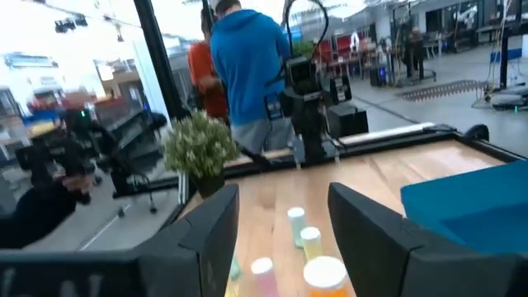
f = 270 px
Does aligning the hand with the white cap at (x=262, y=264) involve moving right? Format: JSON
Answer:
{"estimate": false}
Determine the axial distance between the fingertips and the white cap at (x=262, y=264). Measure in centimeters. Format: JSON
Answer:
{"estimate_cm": 16.1}
